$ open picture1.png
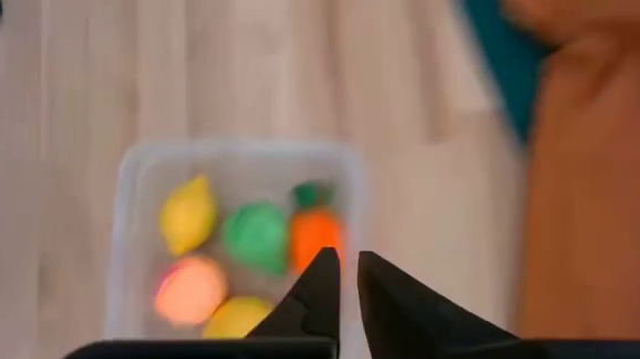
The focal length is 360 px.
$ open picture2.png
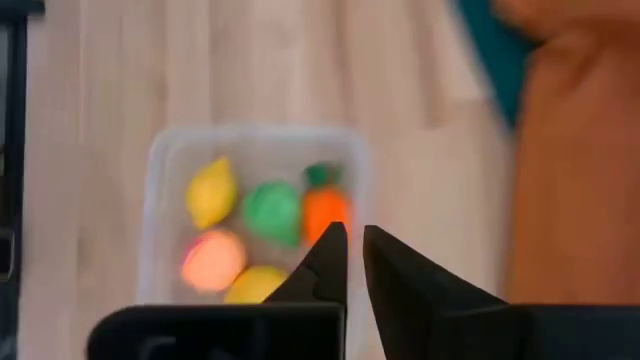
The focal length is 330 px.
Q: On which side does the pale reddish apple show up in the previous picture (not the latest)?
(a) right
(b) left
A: (b) left
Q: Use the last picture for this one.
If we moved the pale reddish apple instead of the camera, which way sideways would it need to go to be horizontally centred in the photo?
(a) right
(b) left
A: (a) right
